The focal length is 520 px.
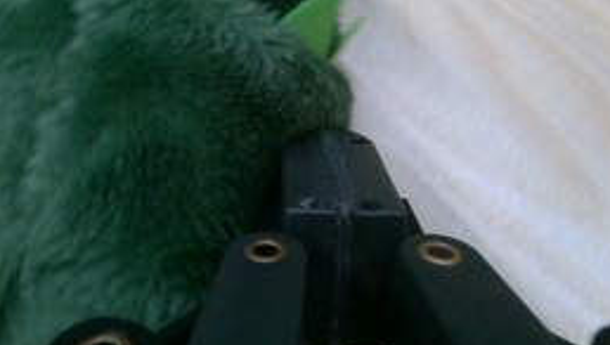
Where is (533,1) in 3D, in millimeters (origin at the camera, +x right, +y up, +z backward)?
(63, 48, -142)

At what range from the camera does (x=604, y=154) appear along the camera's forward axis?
0.124m

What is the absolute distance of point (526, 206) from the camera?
12.1cm

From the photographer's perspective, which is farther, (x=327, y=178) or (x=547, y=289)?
(x=547, y=289)

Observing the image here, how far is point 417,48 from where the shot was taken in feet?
0.464

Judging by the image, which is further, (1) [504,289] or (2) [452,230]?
(2) [452,230]

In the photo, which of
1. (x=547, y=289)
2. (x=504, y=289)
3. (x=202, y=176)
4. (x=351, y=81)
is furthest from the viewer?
(x=351, y=81)

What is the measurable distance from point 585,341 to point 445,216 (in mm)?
36

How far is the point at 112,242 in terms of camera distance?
0.080m

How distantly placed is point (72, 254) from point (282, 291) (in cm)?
3.7

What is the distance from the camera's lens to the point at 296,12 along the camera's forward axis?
0.103 m

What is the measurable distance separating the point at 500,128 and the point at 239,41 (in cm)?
7.2

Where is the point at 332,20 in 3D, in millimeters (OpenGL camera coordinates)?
(6, 35, -115)

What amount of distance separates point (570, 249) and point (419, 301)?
6.8 centimetres

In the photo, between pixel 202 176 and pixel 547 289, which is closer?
pixel 202 176

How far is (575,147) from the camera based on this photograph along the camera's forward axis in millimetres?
125

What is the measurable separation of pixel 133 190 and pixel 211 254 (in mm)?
16

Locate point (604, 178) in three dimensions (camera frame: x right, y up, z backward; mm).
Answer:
(68, -1, -121)

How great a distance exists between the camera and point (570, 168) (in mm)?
123

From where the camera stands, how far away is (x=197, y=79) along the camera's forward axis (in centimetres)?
8.9

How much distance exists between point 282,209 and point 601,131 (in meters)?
0.090

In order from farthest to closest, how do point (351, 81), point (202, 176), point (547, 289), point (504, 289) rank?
point (351, 81) > point (547, 289) > point (202, 176) > point (504, 289)

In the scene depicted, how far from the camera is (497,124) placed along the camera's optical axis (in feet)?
0.426
